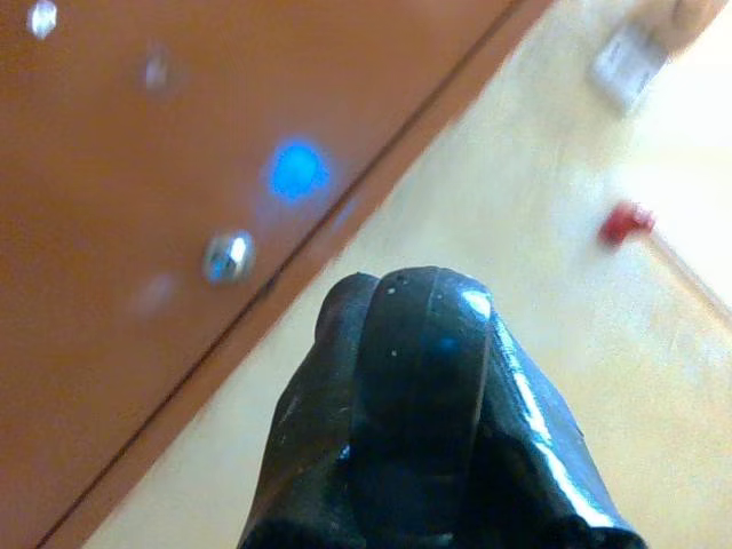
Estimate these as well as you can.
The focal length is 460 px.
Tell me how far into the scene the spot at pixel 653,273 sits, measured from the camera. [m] 0.668 m
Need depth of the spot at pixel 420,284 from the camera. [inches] 2.7 in
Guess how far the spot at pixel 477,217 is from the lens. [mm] 626 mm
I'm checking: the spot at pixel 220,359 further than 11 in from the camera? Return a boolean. true
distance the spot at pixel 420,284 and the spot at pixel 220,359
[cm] 53.0 cm
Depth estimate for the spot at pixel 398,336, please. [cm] 6.0 cm
